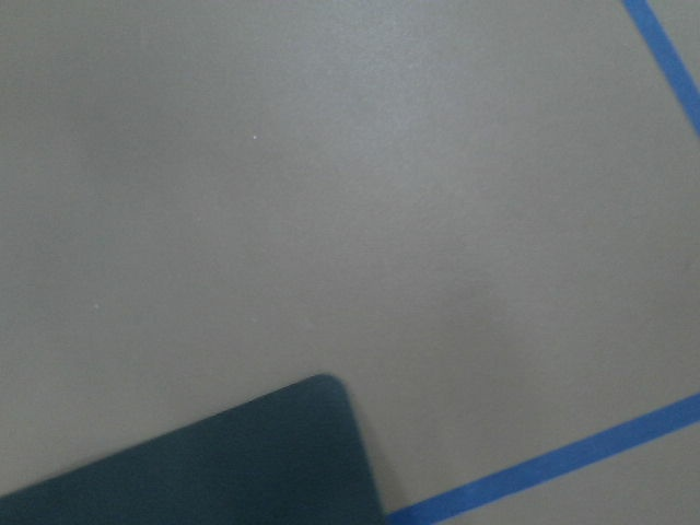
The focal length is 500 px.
Question: Under 30 cm from the camera, the point at (x=392, y=174)? Yes or no?
Answer: yes

Question: What depth would a depth sensor at the camera report for the point at (x=152, y=373)?
Answer: ~22 cm

Question: How far apart, point to point, are the point at (x=465, y=317) and the point at (x=392, y=174)?
Answer: ~7 cm

